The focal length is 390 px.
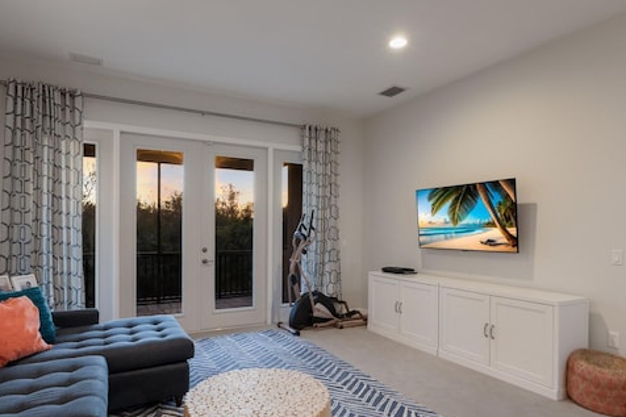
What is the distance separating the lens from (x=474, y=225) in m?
4.03

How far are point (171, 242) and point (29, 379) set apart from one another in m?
2.62

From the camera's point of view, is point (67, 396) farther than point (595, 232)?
No

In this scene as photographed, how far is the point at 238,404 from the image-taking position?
180cm

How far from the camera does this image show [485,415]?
265cm

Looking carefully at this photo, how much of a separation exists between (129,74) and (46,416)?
11.8ft

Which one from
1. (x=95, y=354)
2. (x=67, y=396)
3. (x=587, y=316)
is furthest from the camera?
(x=587, y=316)

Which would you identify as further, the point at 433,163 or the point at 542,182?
the point at 433,163

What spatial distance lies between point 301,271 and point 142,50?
120 inches

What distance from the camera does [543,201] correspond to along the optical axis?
11.8ft

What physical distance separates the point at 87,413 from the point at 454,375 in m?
2.86

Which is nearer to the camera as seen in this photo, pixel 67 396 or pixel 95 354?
pixel 67 396

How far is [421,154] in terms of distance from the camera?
4918mm

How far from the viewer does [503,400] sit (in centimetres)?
289

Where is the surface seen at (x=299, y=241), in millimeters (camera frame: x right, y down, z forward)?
(-184, 435, 5086)

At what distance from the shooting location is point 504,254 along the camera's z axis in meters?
3.88

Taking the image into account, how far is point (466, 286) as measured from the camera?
12.3 ft

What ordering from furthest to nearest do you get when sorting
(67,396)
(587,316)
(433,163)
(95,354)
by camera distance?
(433,163)
(587,316)
(95,354)
(67,396)

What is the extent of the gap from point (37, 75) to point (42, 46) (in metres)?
0.44

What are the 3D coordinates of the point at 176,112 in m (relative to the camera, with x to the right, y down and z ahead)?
(-1.59, -1.11, 4.61)

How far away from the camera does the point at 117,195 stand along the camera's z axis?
13.9 feet

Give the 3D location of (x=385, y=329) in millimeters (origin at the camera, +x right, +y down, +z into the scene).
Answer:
(857, 1434, 4599)

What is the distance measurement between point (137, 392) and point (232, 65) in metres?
3.08
